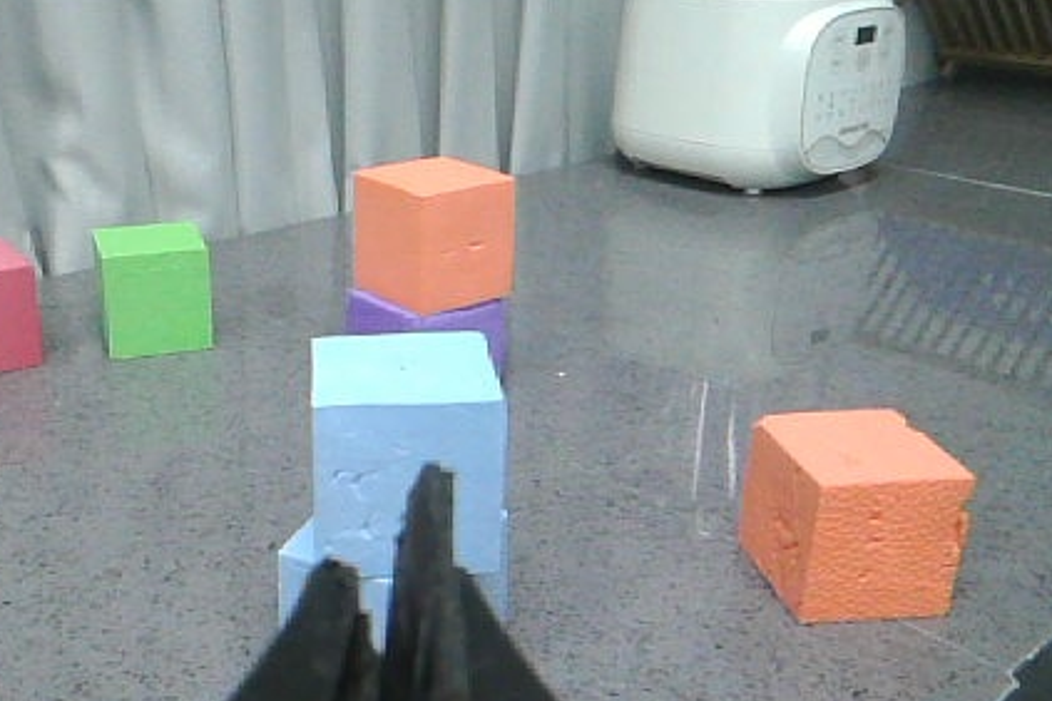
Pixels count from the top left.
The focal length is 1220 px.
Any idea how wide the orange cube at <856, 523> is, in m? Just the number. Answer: 0.086
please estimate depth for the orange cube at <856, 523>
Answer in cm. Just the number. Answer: 45.0
